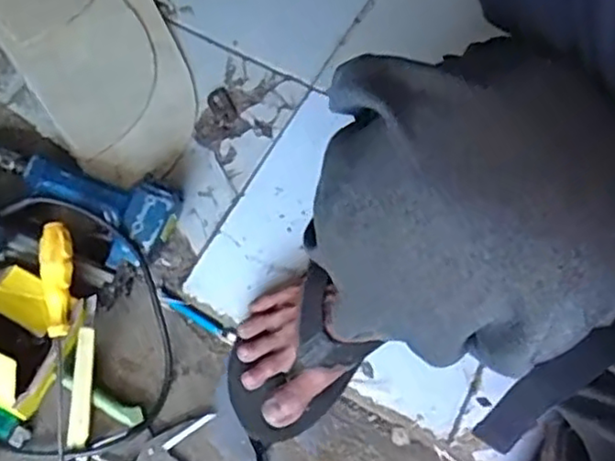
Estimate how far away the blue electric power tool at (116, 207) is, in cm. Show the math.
Edge pixels: (22, 175), (180, 212)
Physical span across the line of sight ≈ 17.4 cm
Apparent span = sqrt((180 - 22)^2 + (212 - 175)^2) = 162 px
Focal length ≈ 660 px
Depth = focal length * physical span / apparent span = 660 * 17.4 / 162 = 70.9 cm
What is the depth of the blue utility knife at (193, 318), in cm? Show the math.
Edge pixels: (157, 292), (236, 340)
Physical span across the line of sight ≈ 9.5 cm
Apparent span = sqrt((236 - 157)^2 + (340 - 292)^2) = 92 px
Depth = focal length * physical span / apparent span = 660 * 9.5 / 92 = 68.2 cm
